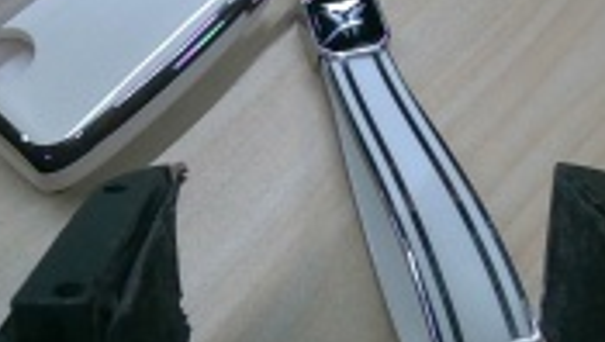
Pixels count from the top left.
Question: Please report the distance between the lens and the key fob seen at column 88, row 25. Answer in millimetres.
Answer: 142 mm.

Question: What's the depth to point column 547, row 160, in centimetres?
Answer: 15.4 cm.

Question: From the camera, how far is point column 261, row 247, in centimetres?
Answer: 13.9 cm.

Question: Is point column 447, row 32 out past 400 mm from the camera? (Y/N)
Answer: N.

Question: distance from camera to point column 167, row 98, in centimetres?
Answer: 14.2 cm.

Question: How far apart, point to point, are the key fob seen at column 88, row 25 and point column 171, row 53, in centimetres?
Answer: 1.6 cm.

